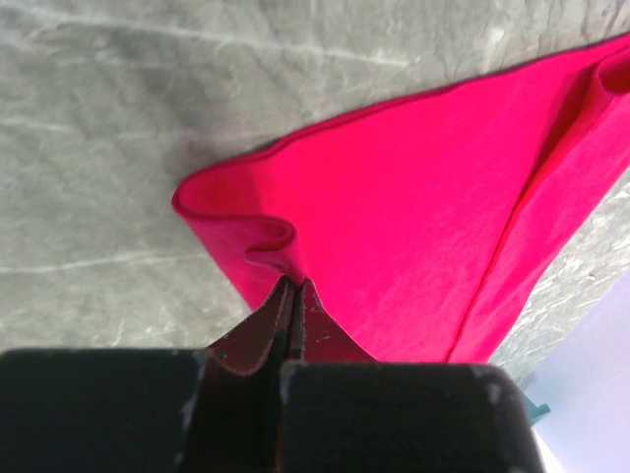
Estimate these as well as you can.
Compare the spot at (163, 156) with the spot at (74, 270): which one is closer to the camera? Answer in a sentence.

The spot at (163, 156) is closer.

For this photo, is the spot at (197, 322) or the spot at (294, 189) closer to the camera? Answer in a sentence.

That's the spot at (294, 189).

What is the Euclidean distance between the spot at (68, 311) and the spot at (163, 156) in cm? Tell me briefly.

Looks like 10.2cm.

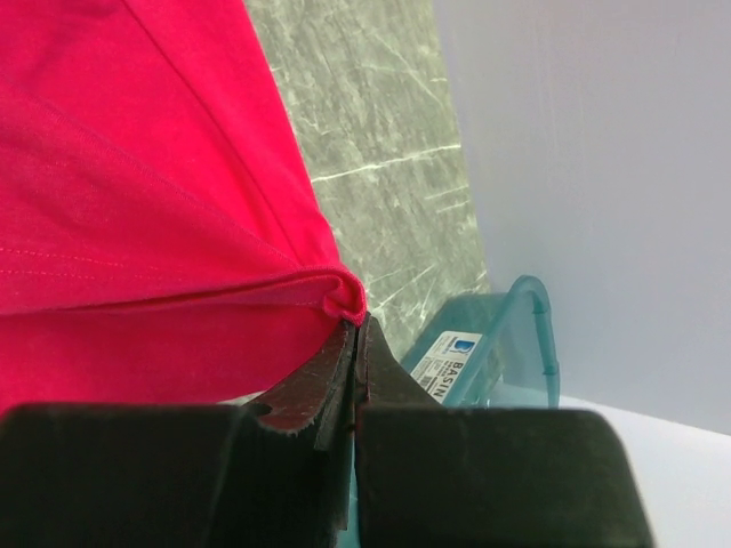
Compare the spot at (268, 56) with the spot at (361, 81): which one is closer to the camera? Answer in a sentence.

The spot at (268, 56) is closer.

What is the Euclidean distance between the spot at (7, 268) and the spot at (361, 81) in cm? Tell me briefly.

Looks like 26.0cm.

